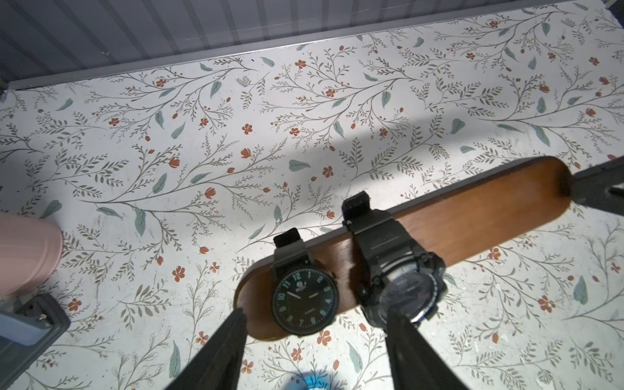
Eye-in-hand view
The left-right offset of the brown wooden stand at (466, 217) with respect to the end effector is 4.0 inches to the right.
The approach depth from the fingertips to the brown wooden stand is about 2.3 inches.
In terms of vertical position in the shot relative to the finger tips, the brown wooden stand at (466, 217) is further up.
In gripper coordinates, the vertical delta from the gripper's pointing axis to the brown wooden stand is 0.5 inches up.
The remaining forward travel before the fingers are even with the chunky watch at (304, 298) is 0.9 inches.
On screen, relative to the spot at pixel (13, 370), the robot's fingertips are higher.
